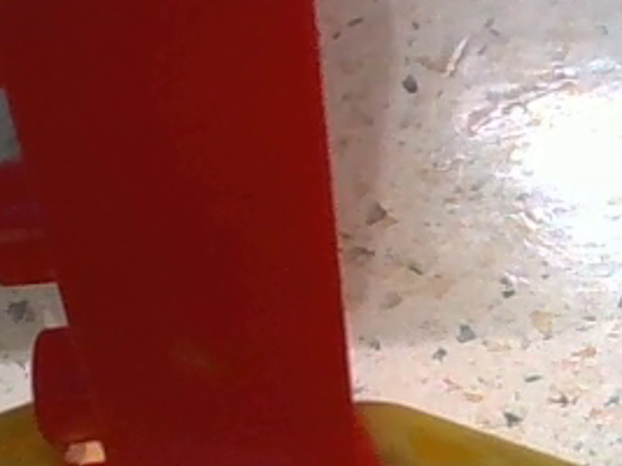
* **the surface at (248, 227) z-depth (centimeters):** 6.4
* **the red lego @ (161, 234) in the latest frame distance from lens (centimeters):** 6.4
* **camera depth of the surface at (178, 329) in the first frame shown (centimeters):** 6.8
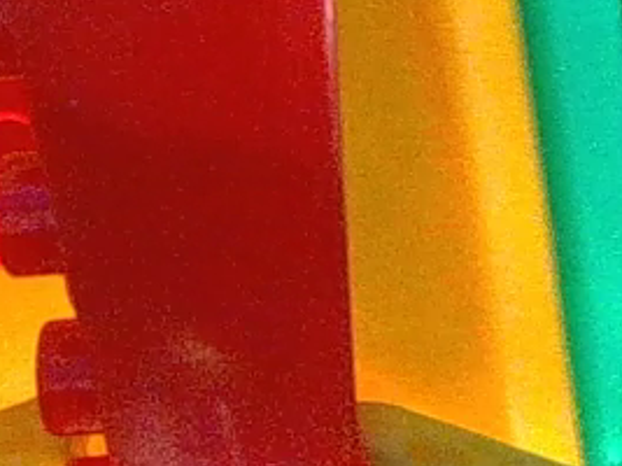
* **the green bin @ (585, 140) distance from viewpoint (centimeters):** 10.7
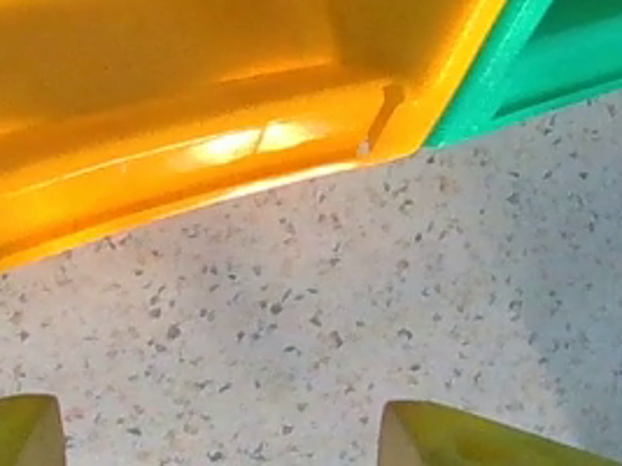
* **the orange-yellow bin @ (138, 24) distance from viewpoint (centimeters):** 21.2
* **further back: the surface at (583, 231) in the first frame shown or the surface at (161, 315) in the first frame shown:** surface at (583, 231) in the first frame shown
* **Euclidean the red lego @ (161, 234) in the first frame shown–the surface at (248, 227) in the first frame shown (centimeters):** 0.6
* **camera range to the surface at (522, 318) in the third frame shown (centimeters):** 28.6
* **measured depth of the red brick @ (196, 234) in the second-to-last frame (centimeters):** 6.3
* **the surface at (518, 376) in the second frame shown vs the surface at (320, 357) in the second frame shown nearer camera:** surface at (320, 357) in the second frame shown
